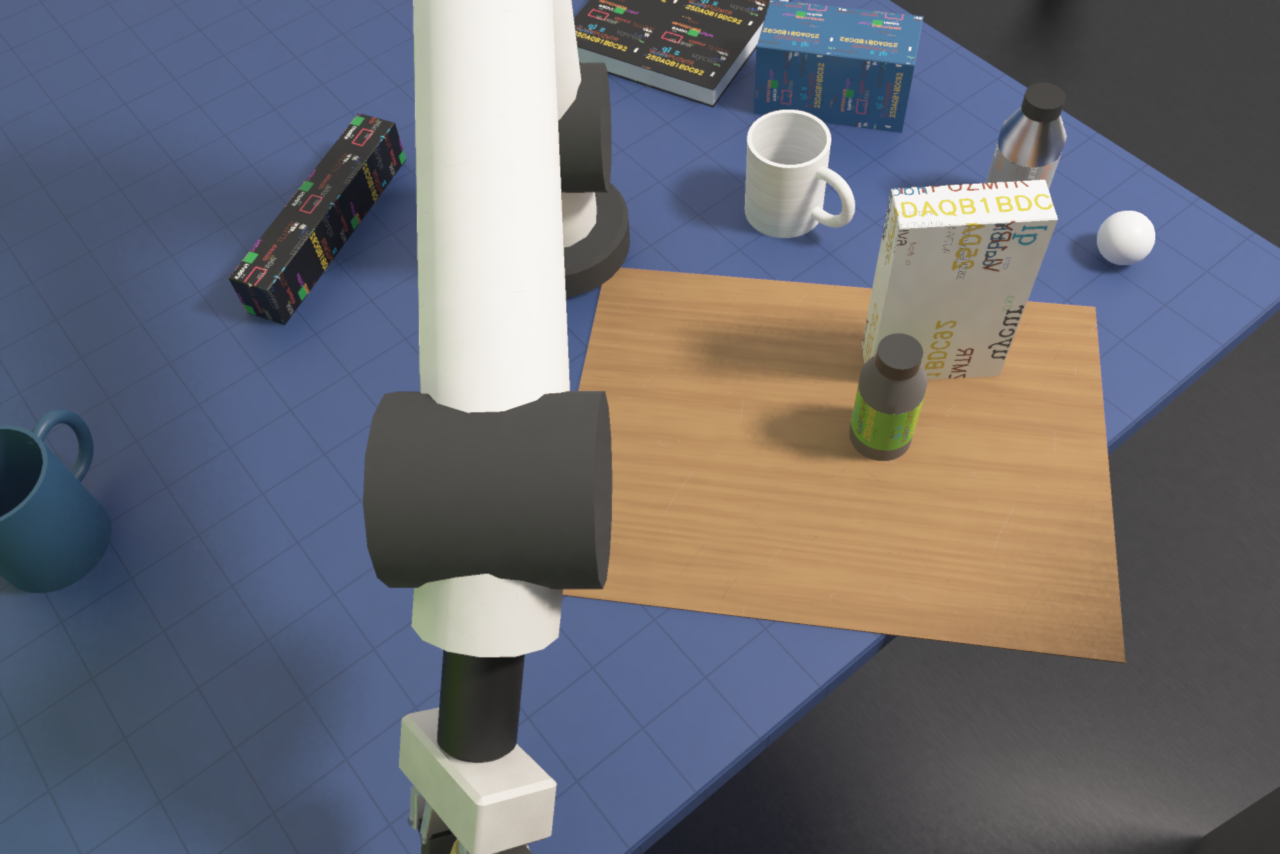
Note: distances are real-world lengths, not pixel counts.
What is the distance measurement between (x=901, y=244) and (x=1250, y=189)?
1829 mm

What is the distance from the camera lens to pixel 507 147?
533 mm

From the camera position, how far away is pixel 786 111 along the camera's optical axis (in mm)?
912

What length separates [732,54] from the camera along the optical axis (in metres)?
1.04

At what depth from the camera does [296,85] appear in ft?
3.56

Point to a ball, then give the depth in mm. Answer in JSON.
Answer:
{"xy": [1125, 238], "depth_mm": 878}

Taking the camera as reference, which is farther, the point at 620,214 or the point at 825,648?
the point at 620,214

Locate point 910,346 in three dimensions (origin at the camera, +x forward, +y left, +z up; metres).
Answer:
(0.746, -0.180, 0.054)

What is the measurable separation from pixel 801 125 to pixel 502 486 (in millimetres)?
546

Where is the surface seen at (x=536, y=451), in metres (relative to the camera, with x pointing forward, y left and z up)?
(0.490, 0.045, -0.011)

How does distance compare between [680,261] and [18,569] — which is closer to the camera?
[18,569]

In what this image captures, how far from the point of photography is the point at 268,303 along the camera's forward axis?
0.90 m

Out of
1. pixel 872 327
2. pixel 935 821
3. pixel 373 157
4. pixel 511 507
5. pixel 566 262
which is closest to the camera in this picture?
pixel 511 507

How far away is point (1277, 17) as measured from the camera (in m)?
2.47

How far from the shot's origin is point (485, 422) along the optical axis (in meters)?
0.50

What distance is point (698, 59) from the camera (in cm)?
104.2

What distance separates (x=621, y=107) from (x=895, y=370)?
17.36 inches

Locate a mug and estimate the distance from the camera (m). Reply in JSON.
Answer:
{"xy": [791, 187], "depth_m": 0.895}

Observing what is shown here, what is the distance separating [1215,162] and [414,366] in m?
1.96
